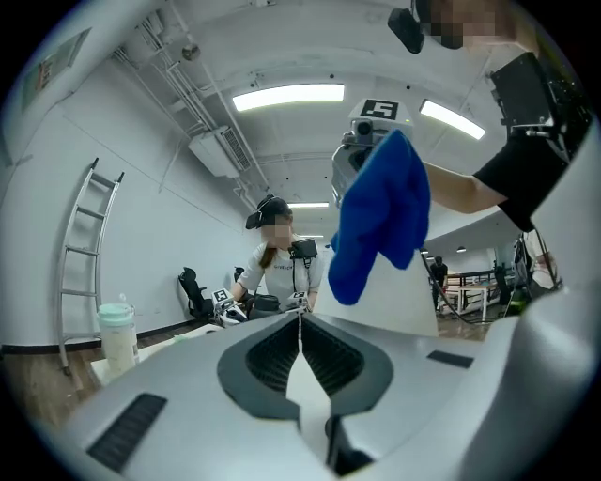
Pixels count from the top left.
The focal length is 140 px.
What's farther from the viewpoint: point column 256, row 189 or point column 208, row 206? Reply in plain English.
It would be point column 256, row 189.
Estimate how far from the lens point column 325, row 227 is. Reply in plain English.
20.9 ft.
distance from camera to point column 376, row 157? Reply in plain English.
0.3 ft.
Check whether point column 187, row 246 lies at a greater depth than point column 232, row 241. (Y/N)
N
